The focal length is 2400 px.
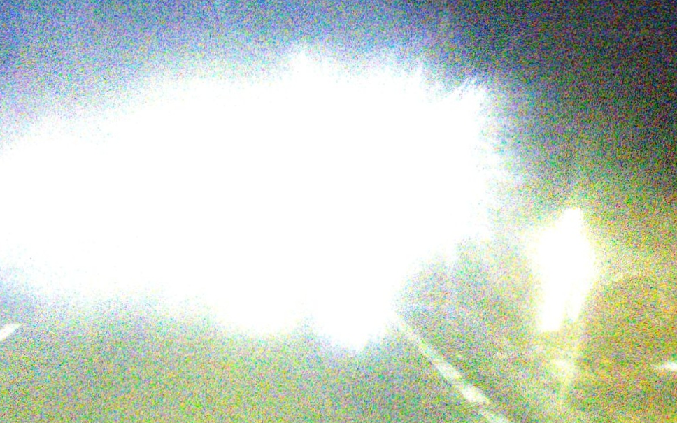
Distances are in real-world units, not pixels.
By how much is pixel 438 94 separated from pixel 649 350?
321 cm

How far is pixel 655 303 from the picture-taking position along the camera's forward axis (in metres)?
18.6

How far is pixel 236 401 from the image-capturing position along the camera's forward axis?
14115mm

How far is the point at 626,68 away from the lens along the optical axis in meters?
25.1

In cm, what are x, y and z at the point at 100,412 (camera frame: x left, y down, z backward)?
(138, 116, -1385)

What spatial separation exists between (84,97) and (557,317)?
44.7m

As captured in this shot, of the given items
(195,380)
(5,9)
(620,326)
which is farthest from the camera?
(5,9)

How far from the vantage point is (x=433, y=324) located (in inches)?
834

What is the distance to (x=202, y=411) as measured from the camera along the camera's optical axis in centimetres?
1403

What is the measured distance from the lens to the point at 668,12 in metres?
25.0

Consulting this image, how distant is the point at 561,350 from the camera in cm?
1714

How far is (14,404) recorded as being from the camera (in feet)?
46.5

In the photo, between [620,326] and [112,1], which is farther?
[112,1]

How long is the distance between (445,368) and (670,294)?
2.82 metres

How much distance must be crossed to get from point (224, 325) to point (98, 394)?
5302 mm

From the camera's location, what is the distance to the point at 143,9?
62.2 metres

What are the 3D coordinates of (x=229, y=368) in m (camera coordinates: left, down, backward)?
(0.76, 1.09, -16.73)

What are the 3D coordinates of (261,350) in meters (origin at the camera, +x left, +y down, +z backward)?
(0.57, 1.03, -17.75)

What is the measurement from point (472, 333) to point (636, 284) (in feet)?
4.46

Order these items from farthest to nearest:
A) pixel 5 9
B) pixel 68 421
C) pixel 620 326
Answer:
pixel 5 9 → pixel 620 326 → pixel 68 421

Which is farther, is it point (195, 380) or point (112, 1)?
point (112, 1)

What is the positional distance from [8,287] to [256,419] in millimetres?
49380

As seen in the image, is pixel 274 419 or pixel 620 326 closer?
pixel 274 419
